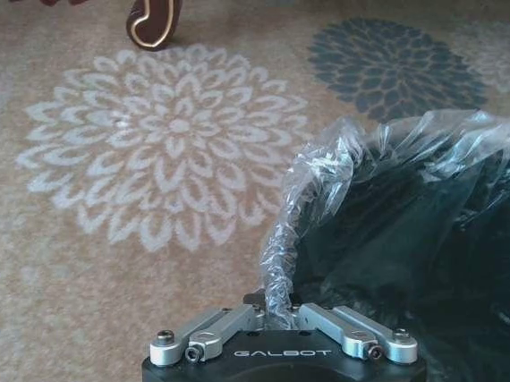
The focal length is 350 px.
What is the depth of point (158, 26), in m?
0.615
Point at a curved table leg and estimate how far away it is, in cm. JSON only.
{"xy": [153, 18], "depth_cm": 60.4}
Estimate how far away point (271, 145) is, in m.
0.563
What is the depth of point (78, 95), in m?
0.564
